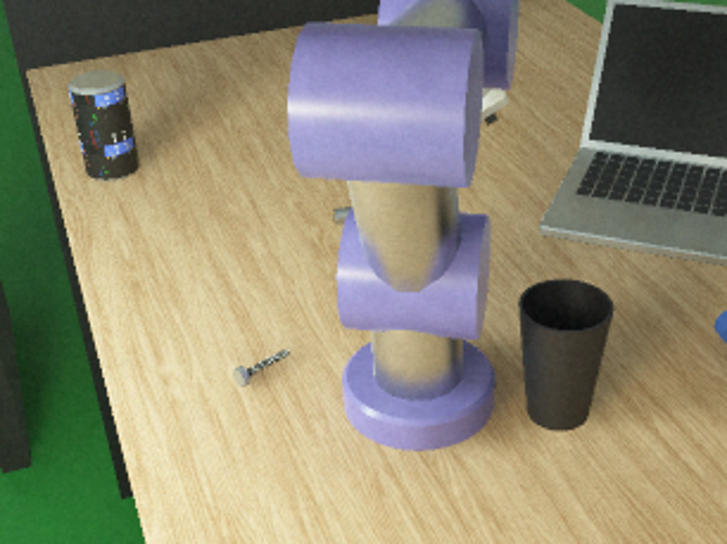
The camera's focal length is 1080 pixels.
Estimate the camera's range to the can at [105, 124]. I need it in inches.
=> 51.2 inches
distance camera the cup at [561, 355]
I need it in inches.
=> 34.2 inches
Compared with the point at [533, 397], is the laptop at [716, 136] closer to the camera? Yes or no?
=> no
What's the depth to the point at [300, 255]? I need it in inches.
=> 46.6 inches
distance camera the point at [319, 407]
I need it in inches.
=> 38.0 inches
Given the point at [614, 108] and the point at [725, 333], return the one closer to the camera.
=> the point at [725, 333]
